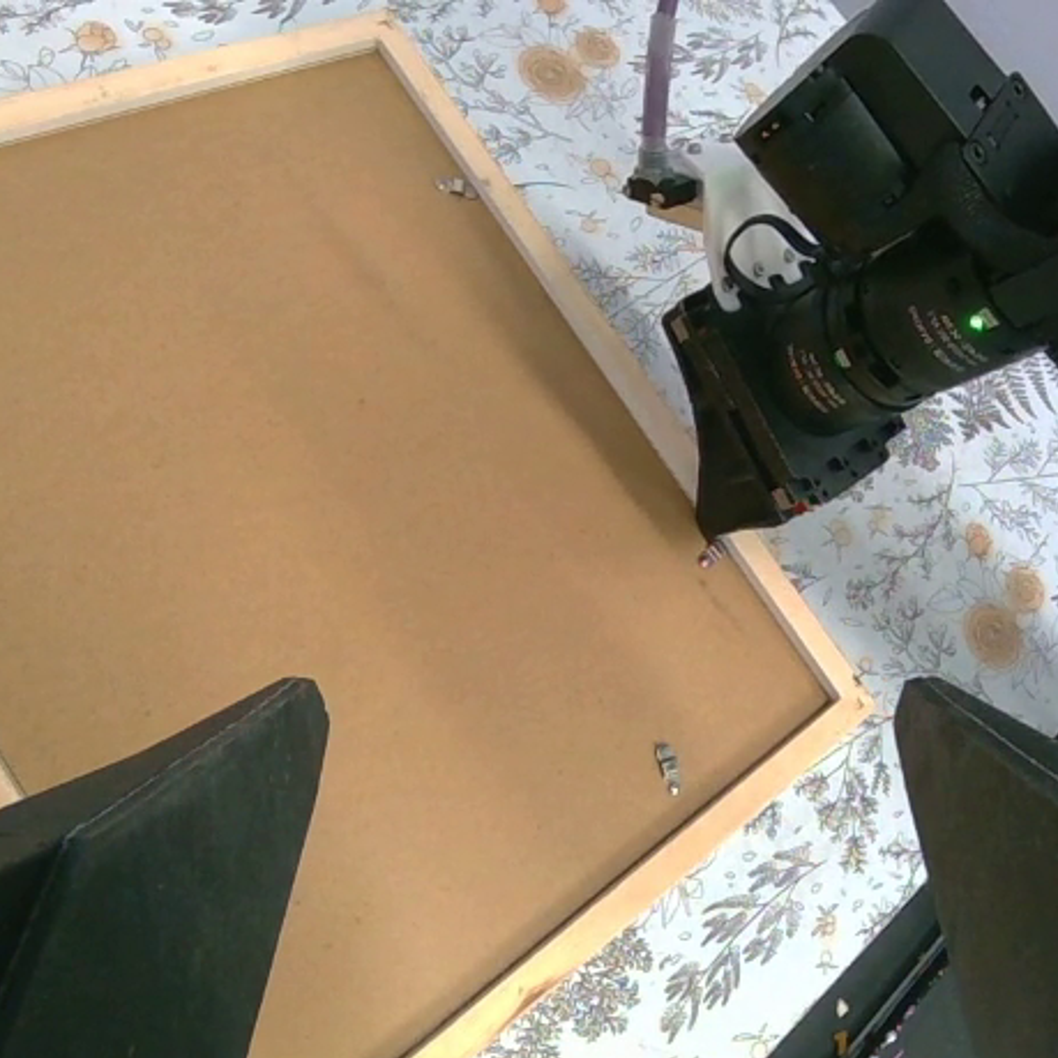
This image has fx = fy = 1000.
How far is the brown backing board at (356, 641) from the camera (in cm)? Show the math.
Physical size ≈ 41.0 cm
Opposite edges: (10, 147), (555, 925)
Apparent size = √((555 − 10)² + (925 − 147)²) = 950 px
Depth = focal length × physical size / apparent size = 1000 × 41.0 / 950 = 43.2 cm
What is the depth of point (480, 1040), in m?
0.377
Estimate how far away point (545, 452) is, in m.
0.475
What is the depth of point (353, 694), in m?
0.408
